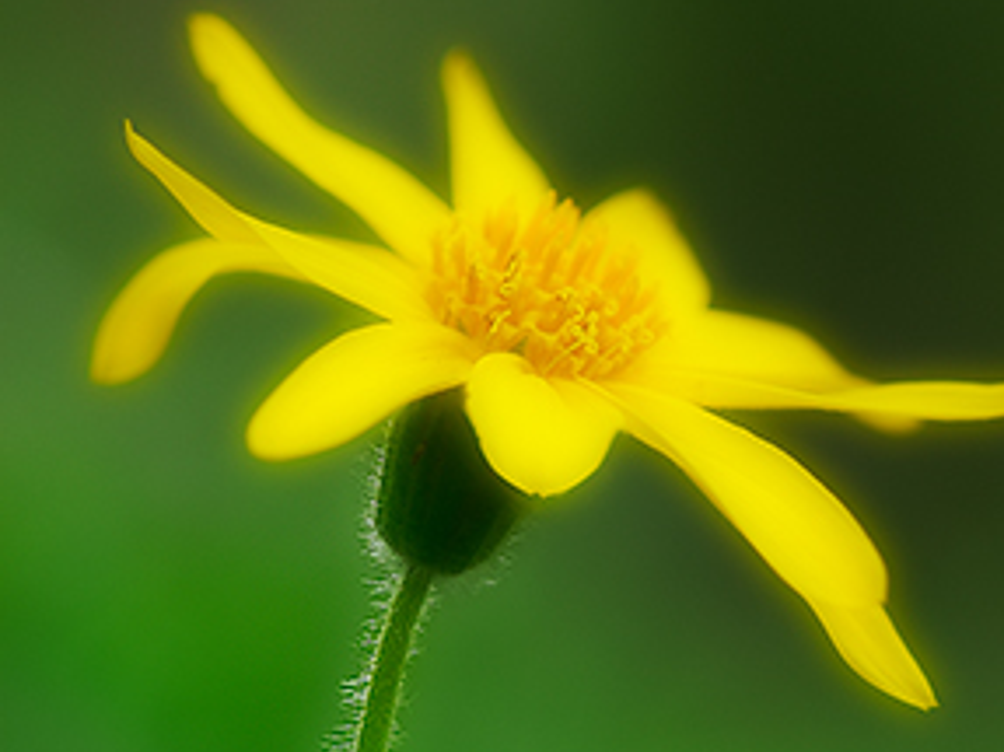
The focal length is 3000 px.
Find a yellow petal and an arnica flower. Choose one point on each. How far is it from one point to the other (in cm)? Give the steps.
Yellow petal: pixel (292, 246), depth ≈ 17.7 cm
Arnica flower: pixel (536, 334), depth ≈ 19.0 cm
Gap in the image plane ≈ 1.5 cm
Depth gap = 19.0 − 17.7 = 1.3 cm
Straight-line distance = √(gap in the image plane² + depth gap²) = √(1.5² + 1.3²) = 2.0 cm
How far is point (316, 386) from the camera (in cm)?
16.6
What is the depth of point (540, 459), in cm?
16.6
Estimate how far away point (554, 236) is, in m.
0.201
